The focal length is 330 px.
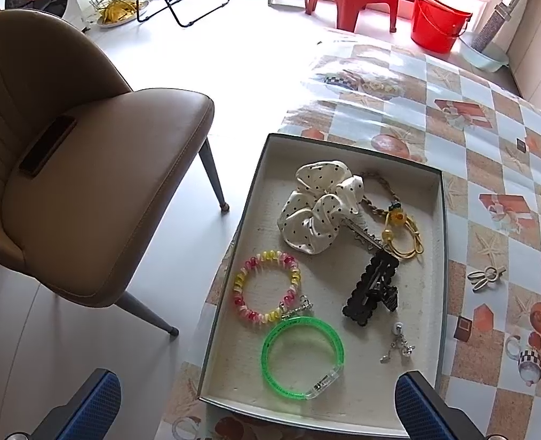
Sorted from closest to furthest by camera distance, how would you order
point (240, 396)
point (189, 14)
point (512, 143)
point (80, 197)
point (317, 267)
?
point (240, 396) < point (317, 267) < point (512, 143) < point (80, 197) < point (189, 14)

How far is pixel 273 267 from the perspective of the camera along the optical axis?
32.5 cm

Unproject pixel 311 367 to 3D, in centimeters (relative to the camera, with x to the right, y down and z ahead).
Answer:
(3.9, 13.4, 27.8)

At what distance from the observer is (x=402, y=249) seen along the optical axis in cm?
33.5

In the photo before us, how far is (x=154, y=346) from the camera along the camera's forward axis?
2.717 feet

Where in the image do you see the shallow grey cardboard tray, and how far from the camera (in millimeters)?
[443, 254], 304 millimeters

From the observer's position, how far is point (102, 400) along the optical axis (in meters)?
0.083

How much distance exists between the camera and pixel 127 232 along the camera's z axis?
0.498 meters

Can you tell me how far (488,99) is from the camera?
0.466 meters

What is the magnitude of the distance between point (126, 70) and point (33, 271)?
1.346m

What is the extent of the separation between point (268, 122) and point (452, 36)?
119.4 centimetres

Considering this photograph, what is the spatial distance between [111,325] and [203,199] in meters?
0.486

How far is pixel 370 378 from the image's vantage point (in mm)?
272

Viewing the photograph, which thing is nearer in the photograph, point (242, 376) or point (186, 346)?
point (242, 376)

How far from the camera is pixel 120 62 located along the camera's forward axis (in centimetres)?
151.0

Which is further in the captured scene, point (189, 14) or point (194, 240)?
point (189, 14)

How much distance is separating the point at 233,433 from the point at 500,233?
1.280 feet

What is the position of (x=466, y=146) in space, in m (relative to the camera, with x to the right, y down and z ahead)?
(0.287, -0.120, 0.418)
